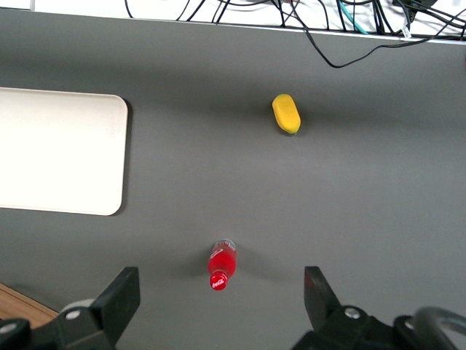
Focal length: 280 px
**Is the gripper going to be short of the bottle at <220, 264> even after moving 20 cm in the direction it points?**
yes

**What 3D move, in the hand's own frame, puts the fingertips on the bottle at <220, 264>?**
1.9 cm to the left / 14.2 cm down / 31.5 cm forward

